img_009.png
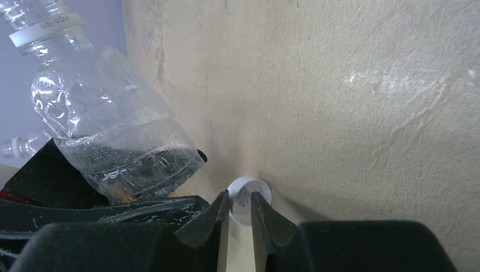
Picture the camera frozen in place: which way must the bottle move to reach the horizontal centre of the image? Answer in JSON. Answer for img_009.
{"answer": "right"}
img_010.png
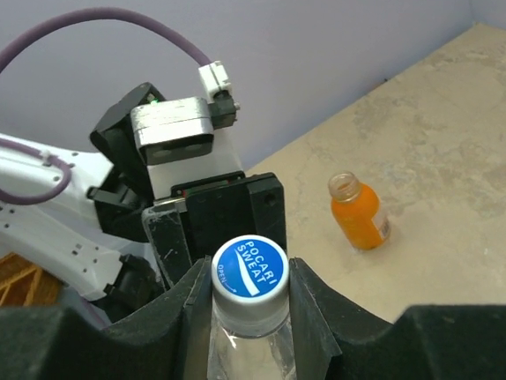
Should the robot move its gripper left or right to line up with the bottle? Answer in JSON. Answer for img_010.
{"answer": "right"}
